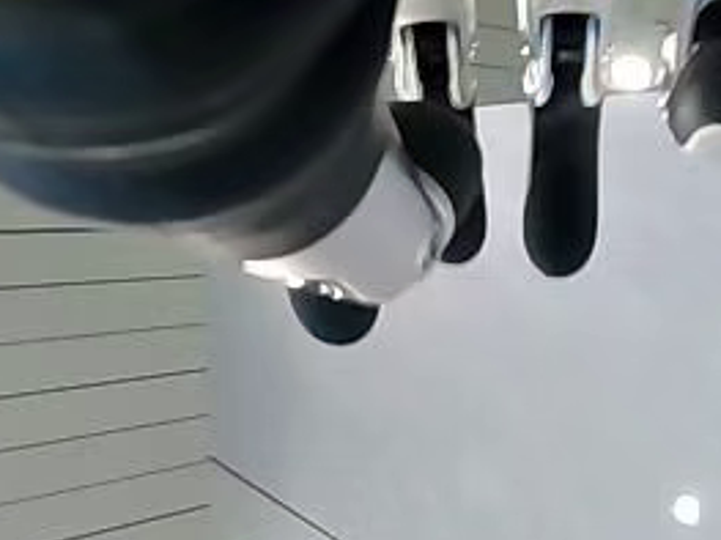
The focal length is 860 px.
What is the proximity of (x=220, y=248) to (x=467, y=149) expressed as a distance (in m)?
0.069

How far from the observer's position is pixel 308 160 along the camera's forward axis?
0.248ft

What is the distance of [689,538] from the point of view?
512 millimetres

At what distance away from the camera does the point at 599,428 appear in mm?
586

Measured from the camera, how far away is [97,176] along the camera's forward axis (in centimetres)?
7.1

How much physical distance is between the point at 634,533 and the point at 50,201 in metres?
0.552

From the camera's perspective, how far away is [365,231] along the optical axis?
0.096m

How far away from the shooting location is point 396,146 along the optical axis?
0.097 meters

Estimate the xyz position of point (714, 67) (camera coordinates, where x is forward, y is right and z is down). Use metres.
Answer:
(0.118, 0.050, -0.029)

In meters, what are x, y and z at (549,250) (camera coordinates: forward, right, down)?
(0.162, 0.036, -0.004)

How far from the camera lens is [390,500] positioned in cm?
84.7

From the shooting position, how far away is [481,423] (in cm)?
71.5

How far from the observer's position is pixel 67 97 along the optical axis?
0.060m

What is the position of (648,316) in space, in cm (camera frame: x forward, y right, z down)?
(54.8, 18.9, 3.0)
